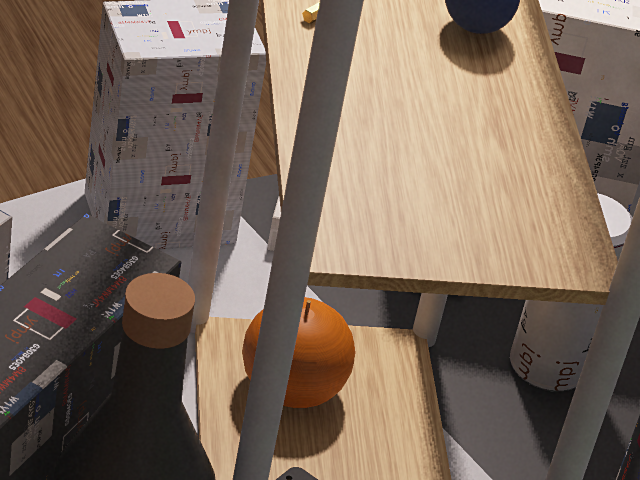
How far off is the box at 163,118 from whoever took this picture, in meters?
Answer: roughly 1.23 m
Give me the range from the camera to the spot at pixel 325,292. Answer in meters.
Answer: roughly 1.30 m
Does the spot at pixel 593,176 appear deeper in the image than the spot at pixel 82,93?
Answer: no
distance camera the spot at pixel 224,458
Answer in meters.
Answer: roughly 1.15 m
Estimate the camera's range to the spot at pixel 609,68. Answer in meters.
Answer: roughly 1.23 m
